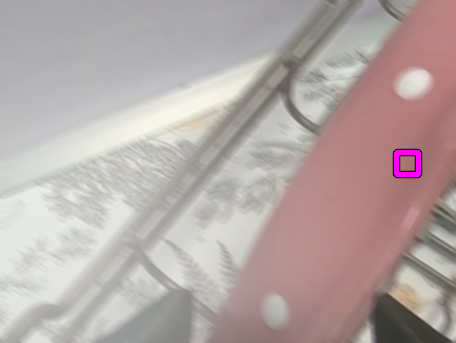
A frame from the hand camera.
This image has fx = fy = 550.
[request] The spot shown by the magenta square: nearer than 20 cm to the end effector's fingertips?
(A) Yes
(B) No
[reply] (A) Yes
